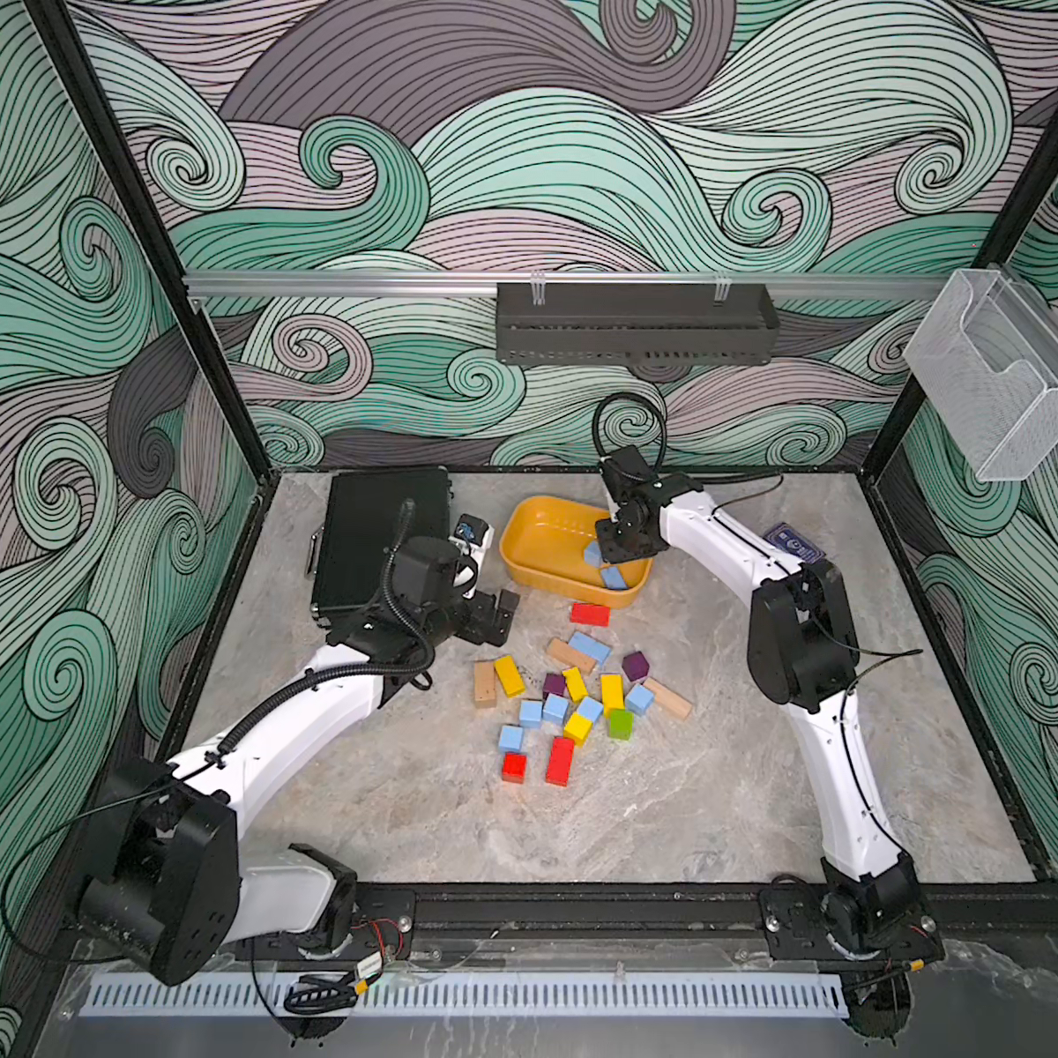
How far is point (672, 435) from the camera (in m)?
1.227
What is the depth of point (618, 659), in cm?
97.0
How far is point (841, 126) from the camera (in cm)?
83.2
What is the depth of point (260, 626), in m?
1.019
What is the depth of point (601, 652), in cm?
97.9
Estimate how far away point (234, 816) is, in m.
0.434
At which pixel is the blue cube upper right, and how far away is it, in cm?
(640, 698), 91.6 cm
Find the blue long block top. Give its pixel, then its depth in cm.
(590, 645), 98.3 cm
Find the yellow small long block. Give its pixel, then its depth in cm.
(576, 686), 94.4 cm
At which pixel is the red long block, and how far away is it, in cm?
(559, 760), 87.4 cm
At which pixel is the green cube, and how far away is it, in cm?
(620, 725), 91.6 cm
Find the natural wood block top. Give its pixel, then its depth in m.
(560, 649), 0.982 m
